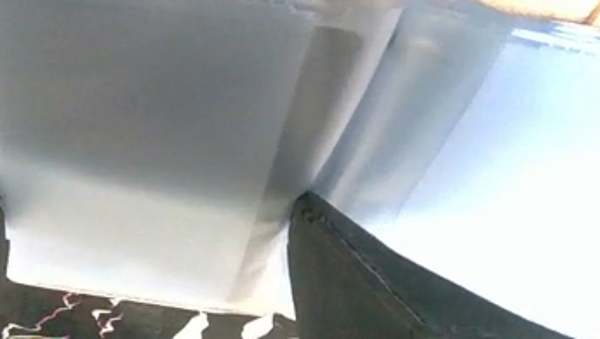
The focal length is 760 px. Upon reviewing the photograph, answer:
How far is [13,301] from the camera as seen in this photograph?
19.1 cm

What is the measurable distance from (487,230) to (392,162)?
0.027 m

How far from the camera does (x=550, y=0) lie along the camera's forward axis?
0.112 meters

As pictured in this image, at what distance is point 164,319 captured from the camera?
0.643 ft

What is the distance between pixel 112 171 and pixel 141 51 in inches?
1.24

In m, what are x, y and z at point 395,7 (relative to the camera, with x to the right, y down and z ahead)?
(0.013, -0.023, 0.112)

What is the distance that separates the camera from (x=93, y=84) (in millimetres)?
121

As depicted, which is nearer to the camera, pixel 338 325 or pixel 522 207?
pixel 338 325

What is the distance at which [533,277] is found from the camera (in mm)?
165

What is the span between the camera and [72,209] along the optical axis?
148 millimetres

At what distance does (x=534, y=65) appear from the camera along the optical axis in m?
0.121

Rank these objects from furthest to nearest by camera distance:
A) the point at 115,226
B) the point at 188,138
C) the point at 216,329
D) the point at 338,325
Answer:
the point at 216,329 → the point at 115,226 → the point at 188,138 → the point at 338,325

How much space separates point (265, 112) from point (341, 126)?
13mm

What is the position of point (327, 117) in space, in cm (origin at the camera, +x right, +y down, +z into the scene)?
(0.4, -0.9, 12.9)

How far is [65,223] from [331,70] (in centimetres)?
6.8

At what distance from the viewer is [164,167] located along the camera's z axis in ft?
0.454

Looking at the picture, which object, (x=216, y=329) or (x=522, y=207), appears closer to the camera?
(x=522, y=207)

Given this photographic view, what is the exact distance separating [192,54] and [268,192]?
3.7 centimetres

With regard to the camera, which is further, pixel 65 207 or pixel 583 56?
pixel 65 207

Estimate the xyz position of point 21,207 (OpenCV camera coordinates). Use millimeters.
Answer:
(-57, 8, 149)

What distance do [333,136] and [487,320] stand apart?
49mm

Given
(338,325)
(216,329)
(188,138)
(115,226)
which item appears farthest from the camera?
(216,329)

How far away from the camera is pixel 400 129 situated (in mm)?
132
